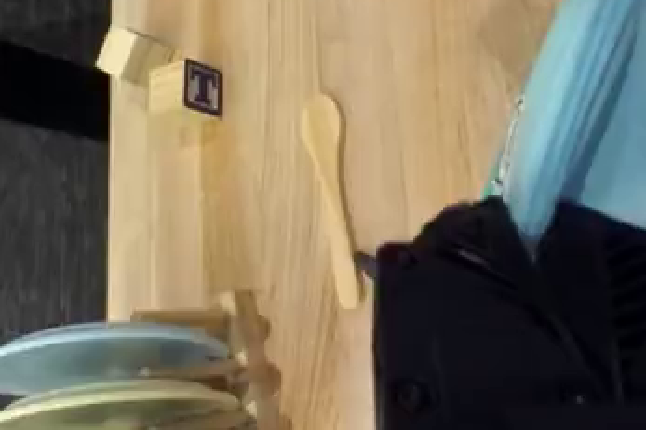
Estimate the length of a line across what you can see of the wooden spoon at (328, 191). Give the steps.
Physical size ≈ 10.9 cm
Opposite edges: (318, 95), (341, 306)
Size in pixels = sqrt((341 - 318)^2 + (306 - 95)^2) = 212 px
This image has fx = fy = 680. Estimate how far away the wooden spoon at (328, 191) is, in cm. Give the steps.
Depth = focal length * physical size / size in pixels = 680 * 10.9 / 212 = 35.0 cm
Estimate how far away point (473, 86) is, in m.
0.310
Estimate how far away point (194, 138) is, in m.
0.409
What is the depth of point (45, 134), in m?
2.078
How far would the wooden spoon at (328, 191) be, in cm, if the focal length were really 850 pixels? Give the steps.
Depth = focal length * physical size / size in pixels = 850 * 10.9 / 212 = 43.7 cm
